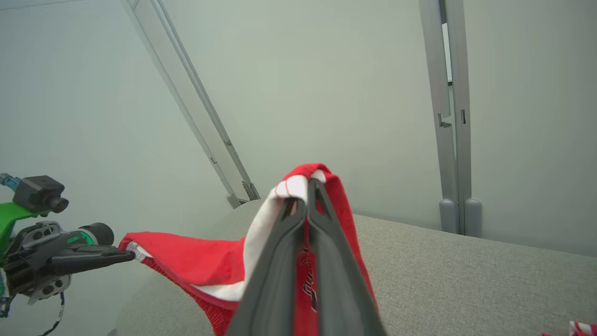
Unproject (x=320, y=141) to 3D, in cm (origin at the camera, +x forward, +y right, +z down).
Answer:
(75.3, 7.1, -8.1)

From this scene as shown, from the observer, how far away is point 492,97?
44.8 cm

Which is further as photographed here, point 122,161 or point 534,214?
point 122,161

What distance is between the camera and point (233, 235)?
0.583 meters

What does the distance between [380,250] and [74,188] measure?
2.862 feet

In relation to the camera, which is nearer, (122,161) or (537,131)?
(537,131)

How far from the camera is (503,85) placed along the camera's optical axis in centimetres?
42.6

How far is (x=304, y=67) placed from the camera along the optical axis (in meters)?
0.644

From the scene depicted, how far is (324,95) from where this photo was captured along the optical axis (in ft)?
2.152

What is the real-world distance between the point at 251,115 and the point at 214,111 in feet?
0.730

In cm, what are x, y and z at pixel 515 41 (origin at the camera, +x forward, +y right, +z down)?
(38.0, 37.7, -21.7)

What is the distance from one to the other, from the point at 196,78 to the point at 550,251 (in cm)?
111.4

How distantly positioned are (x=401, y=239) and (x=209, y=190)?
0.807 m

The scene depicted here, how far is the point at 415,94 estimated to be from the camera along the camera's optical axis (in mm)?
523

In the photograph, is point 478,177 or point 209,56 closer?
point 478,177

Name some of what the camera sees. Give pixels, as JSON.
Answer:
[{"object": "hem", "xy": [303, 179]}]

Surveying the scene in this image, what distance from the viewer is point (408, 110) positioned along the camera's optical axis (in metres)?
0.549

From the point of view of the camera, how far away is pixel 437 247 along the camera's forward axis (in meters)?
0.378
